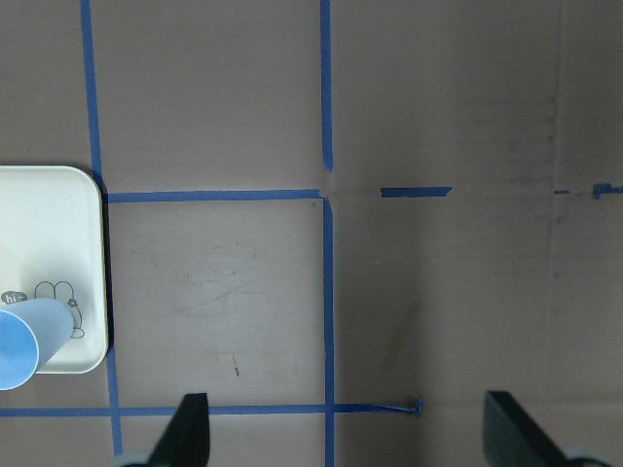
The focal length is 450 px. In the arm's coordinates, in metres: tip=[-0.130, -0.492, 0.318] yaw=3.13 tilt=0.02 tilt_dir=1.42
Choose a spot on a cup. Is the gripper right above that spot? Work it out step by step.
Cup: at (35, 326)
Where the gripper would land: (326, 251)
Error right in the picture: about -0.271 m
Error up in the picture: about -0.057 m
Picture right, in the arm's axes = (cos(yaw), sin(yaw)) = (cos(3.13), sin(3.13)) = (-1.000, 0.012)
Picture up, in the arm's axes = (-sin(yaw), cos(yaw)) = (-0.012, -1.000)
Move = error right * picture right + error up * picture up = -0.271 * (-1.000, 0.012) + (-0.057) * (-0.012, -1.000) = (0.272, 0.054) m
New position = tip + move = (-0.130, -0.492) + (0.272, 0.054) = (0.142, -0.438) m
Distance to move = sqrt(0.272^2 + 0.054^2) = 0.277 m
Lined up (within 0.02 m)? 0.277 >= 0.02, so no
